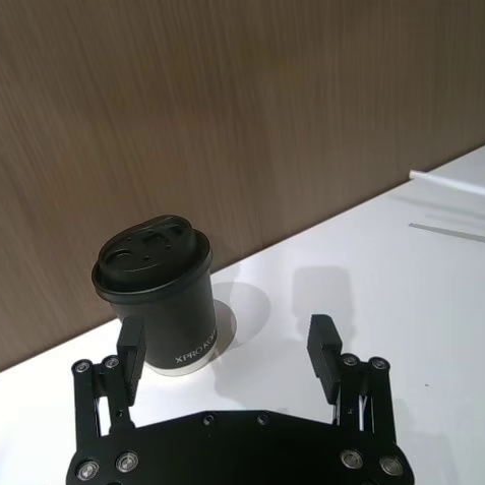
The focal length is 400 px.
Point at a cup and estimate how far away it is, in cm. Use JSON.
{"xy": [159, 295], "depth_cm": 26.1}
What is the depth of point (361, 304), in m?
0.343
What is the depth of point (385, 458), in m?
0.111
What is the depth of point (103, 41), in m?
0.305
